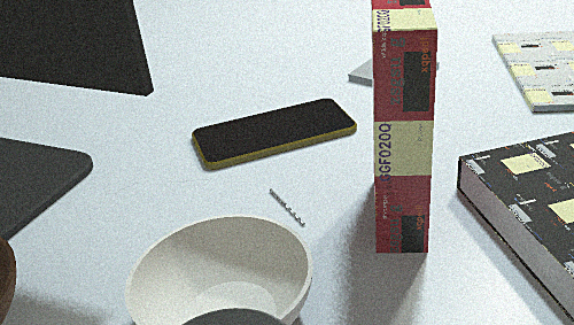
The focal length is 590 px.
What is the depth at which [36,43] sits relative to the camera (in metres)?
0.39

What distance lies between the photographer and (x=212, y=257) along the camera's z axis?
0.42m

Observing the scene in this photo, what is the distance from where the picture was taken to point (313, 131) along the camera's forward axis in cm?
56.9

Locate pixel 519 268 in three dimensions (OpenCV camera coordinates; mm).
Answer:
(161, 73, 400)

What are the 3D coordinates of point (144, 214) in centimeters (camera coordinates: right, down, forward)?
(-11.7, 4.2, 49.6)

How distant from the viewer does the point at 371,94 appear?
643mm

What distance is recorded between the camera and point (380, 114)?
0.36 metres

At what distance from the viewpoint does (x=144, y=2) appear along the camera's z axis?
1.00 meters

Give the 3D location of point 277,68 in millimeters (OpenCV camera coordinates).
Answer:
(-11, -116, 725)

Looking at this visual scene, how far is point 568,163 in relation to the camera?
1.457 ft

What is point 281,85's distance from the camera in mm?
682

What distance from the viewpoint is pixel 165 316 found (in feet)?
1.25

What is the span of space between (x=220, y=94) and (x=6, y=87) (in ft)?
0.90
